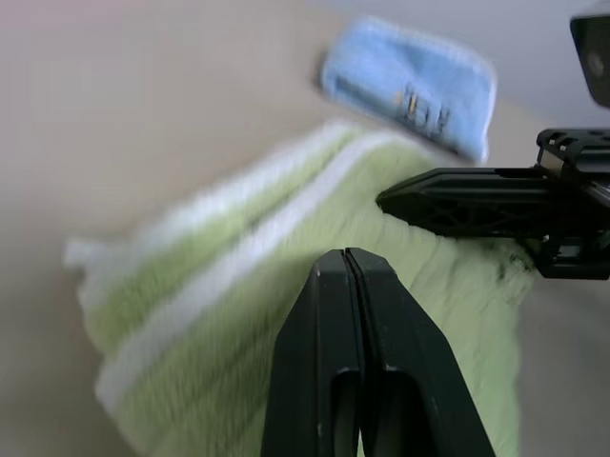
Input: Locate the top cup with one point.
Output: Not in the image.
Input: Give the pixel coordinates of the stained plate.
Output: Not found.
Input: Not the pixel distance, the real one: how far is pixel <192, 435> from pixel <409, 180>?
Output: 124 mm.
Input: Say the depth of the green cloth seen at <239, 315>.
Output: 88 mm.
